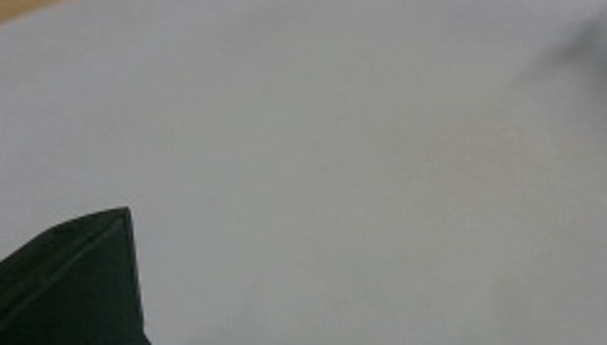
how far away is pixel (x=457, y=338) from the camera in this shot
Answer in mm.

208 millimetres

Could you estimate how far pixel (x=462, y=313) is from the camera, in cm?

21.7 centimetres

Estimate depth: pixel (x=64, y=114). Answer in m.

0.325 metres

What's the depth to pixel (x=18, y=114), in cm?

32.5 centimetres

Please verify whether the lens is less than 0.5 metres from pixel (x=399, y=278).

yes

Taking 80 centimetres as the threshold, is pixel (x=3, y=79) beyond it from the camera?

no

